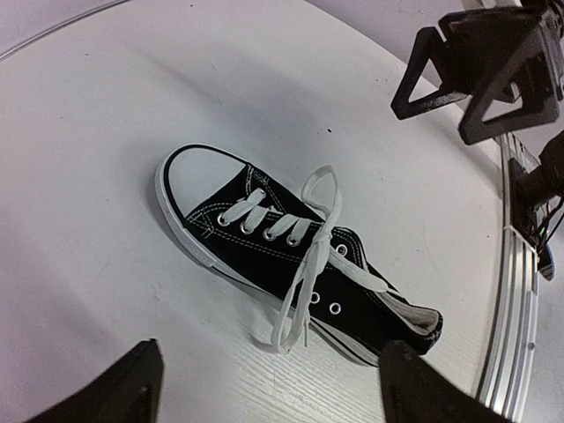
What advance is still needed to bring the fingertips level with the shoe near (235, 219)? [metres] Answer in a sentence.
The fingertips would draw level with the shoe near (235, 219) after a forward move of 0.116 metres.
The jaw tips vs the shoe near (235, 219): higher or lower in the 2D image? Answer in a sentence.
In the 2D image, the jaw tips appear lower than the shoe near (235, 219).
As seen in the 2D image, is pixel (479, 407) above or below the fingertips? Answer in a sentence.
In the 2D image, pixel (479, 407) is below the fingertips.
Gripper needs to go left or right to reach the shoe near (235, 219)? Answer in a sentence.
With respect to the fingers, the shoe near (235, 219) is located on the left.
